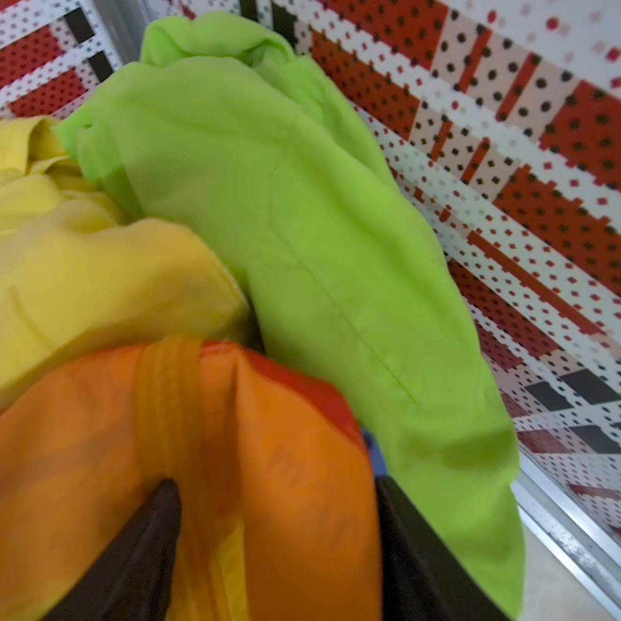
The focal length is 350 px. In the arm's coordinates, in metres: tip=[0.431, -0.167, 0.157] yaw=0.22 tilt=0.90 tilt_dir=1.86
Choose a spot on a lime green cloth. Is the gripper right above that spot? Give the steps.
Lime green cloth: pixel (287, 214)
Going straight down, the gripper lands at: (275, 501)
Gap right in the image: about 0.004 m
Gap up in the image: about 0.109 m
Image right, in the arm's axes = (cos(yaw), sin(yaw)) = (cos(0.22), sin(0.22)) = (0.976, 0.218)
Image up, in the arm's axes = (-sin(yaw), cos(yaw)) = (-0.218, 0.976)
Move = gap right * image right + gap up * image up = 0.004 * (0.976, 0.218) + 0.109 * (-0.218, 0.976) = (-0.020, 0.107) m
Goal = tip + move = (0.431, -0.167) + (-0.020, 0.107) = (0.411, -0.060) m
Length of the move = sqrt((-0.020)^2 + 0.107^2) = 0.109 m
Lined up (within 0.02 m)? 0.109 >= 0.02, so no
